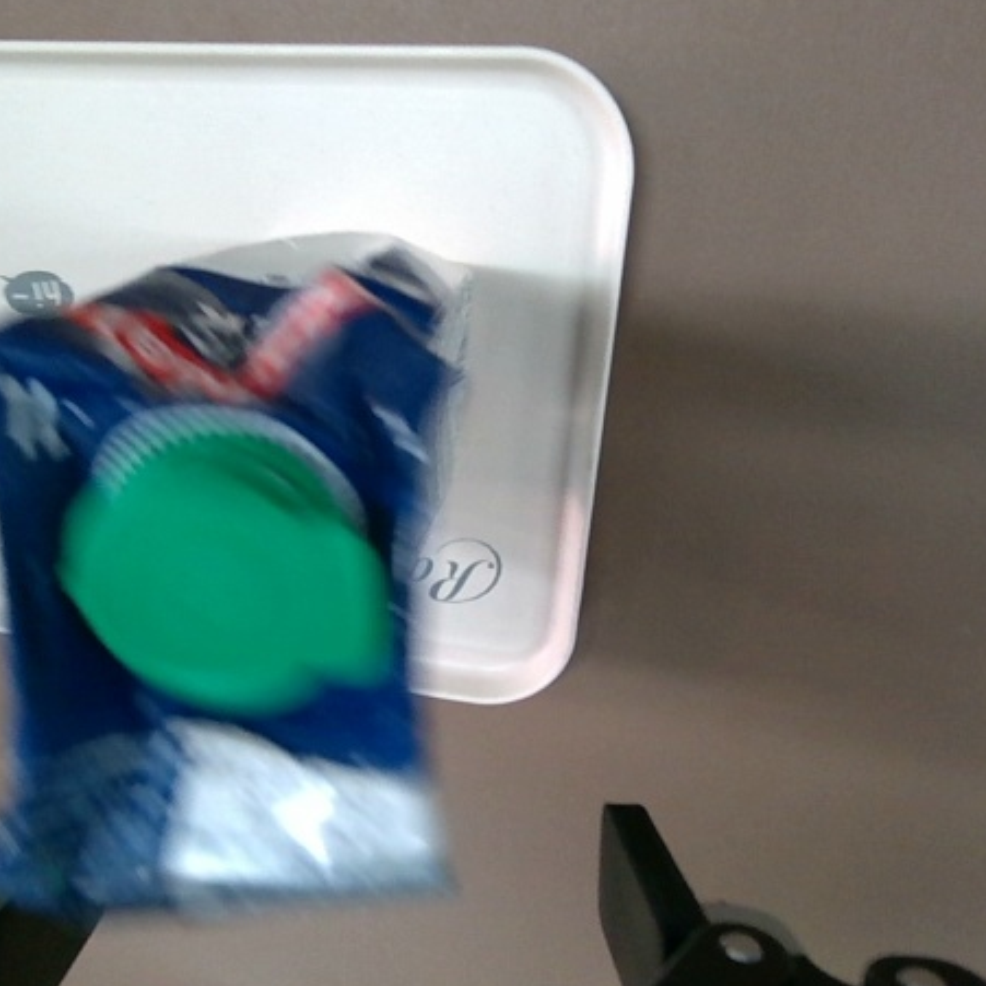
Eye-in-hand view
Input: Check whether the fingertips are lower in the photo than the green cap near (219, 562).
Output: Yes
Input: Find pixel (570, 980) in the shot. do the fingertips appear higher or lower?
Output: Higher
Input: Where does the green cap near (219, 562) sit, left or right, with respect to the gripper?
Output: Left
